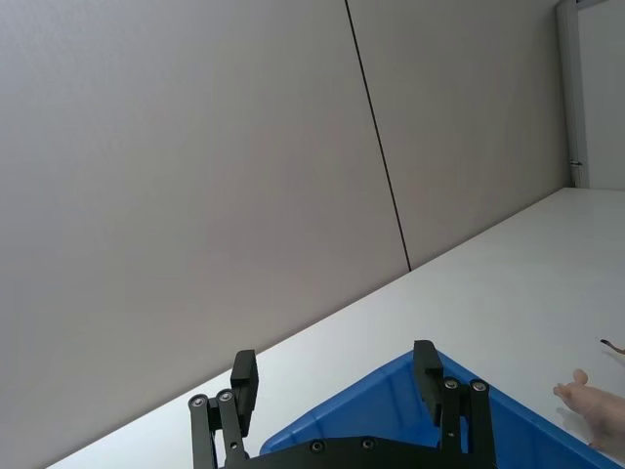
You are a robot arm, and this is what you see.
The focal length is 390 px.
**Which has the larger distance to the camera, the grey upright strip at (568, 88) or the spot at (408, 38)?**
The grey upright strip at (568, 88).

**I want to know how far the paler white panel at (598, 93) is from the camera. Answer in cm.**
68.1 centimeters.

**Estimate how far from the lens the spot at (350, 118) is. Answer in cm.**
56.3 centimeters.

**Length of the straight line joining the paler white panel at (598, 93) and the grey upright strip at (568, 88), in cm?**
5.3 centimeters.

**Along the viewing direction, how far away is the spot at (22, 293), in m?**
0.415 meters.

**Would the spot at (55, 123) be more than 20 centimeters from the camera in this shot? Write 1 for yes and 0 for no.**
1

